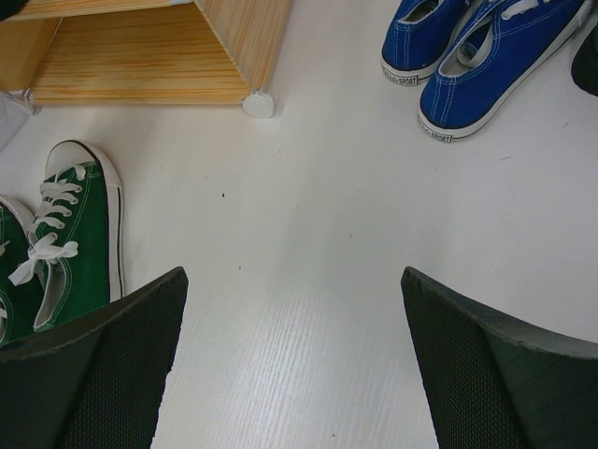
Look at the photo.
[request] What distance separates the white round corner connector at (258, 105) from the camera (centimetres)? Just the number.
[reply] 41.8
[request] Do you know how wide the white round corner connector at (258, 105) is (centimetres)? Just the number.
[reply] 3.7
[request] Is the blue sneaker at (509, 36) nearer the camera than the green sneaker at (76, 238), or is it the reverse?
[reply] blue sneaker
